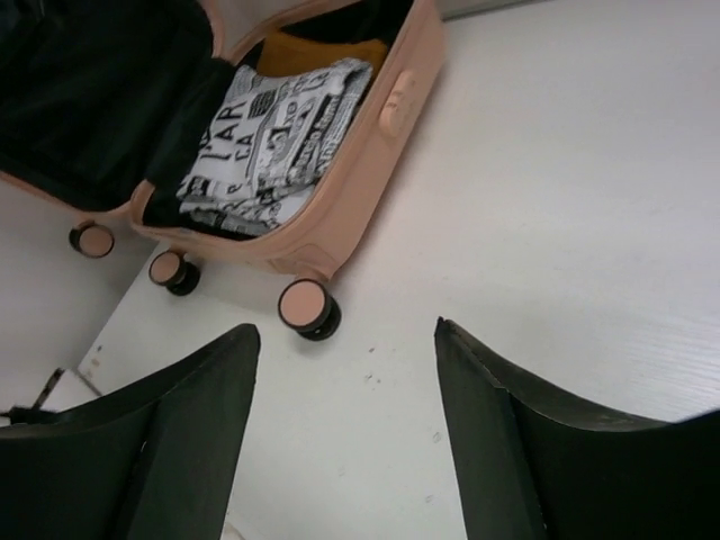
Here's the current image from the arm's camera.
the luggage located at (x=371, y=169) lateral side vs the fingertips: right
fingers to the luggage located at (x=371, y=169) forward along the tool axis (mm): 297
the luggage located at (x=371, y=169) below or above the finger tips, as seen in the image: above
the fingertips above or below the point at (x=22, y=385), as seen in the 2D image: above
